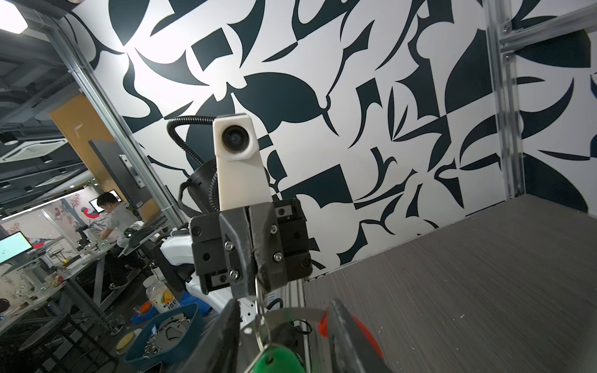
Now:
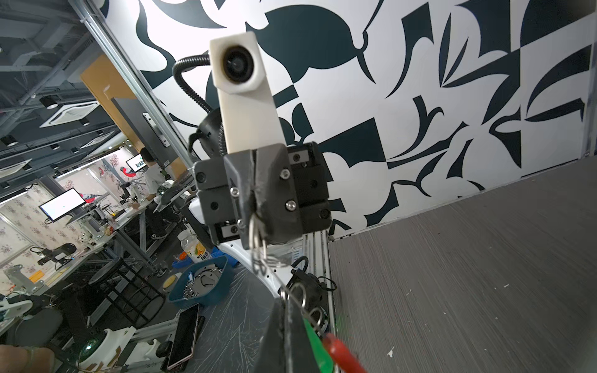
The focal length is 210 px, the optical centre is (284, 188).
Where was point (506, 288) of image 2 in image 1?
[462, 319]
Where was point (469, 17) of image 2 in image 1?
[406, 90]
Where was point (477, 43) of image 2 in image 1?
[414, 109]
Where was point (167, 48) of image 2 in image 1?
[151, 98]
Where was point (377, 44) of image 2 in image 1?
[338, 106]
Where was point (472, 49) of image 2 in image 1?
[412, 113]
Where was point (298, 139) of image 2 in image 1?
[273, 182]
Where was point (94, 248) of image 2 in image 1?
[33, 303]
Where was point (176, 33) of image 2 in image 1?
[162, 87]
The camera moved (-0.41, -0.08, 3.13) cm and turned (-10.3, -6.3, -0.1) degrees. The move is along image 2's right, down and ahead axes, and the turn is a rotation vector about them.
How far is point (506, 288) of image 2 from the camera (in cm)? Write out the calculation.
Same point in image 1: (462, 319)
Lens distortion: small, but non-square pixels can throw off triangulation
Depth ≈ 38.7 cm
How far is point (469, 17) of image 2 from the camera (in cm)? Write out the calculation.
Same point in image 1: (406, 90)
Lens distortion: small, but non-square pixels can throw off triangulation
Depth ≈ 46.1 cm
